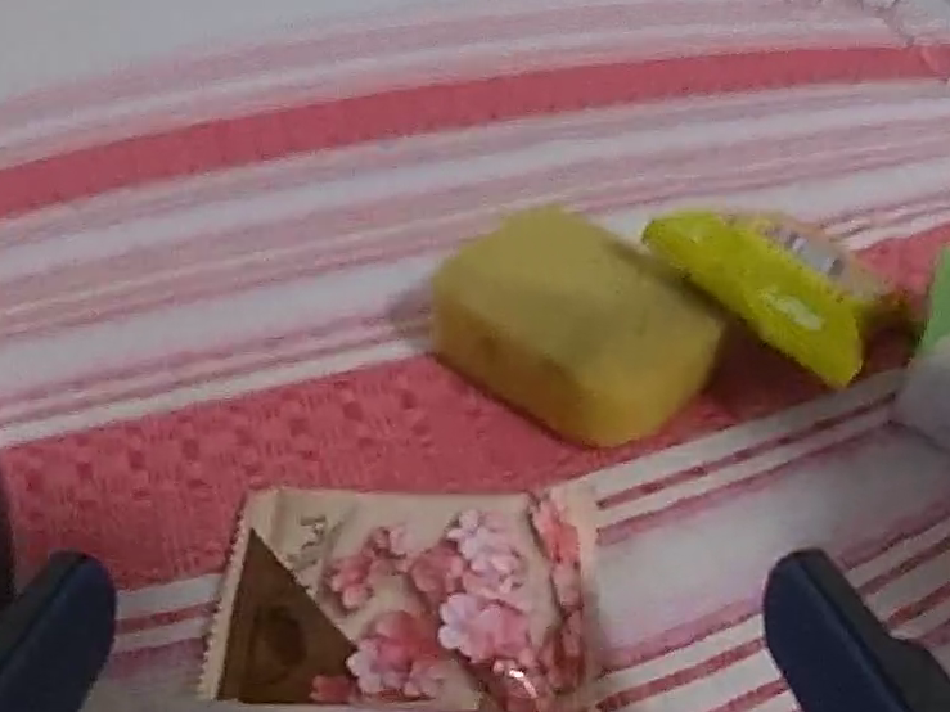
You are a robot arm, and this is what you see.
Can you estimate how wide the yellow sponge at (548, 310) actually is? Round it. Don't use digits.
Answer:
seven centimetres
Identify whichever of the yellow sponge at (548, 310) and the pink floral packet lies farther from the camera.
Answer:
the yellow sponge
